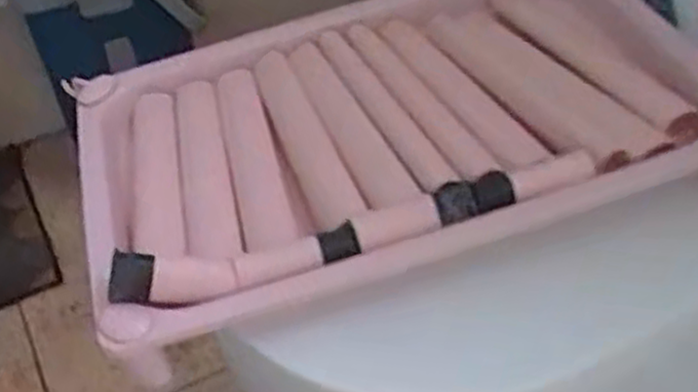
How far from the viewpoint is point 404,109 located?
586 mm

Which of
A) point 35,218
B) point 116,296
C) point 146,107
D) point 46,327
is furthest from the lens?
point 35,218

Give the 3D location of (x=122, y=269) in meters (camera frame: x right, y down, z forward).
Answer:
(-0.135, 0.044, 0.475)

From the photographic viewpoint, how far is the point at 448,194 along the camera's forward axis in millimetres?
510

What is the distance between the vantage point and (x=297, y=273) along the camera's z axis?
485mm

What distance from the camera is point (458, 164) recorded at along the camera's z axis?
1.755ft

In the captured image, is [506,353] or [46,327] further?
[46,327]

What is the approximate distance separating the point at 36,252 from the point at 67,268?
0.318ft

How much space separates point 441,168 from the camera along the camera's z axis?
0.535 meters

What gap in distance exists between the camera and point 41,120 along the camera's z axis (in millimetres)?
1148

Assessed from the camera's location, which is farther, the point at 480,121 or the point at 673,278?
the point at 480,121

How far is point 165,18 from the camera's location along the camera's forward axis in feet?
3.298

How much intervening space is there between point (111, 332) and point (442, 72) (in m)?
0.308

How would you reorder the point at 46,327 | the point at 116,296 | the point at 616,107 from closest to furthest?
1. the point at 116,296
2. the point at 616,107
3. the point at 46,327

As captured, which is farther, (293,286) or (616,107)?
(616,107)

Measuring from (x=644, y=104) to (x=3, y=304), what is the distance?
34.51 inches

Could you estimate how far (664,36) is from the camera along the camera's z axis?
60.5cm

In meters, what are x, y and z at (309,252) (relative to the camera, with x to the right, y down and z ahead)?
(-0.024, 0.034, 0.489)

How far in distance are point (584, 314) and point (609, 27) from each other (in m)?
0.261

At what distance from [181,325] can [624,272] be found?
26.5 cm

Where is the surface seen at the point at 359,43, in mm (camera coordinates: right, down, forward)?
(8, -122, 645)

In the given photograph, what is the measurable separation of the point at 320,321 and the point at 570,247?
0.157 metres

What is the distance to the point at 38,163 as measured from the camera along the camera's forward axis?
3.978 feet
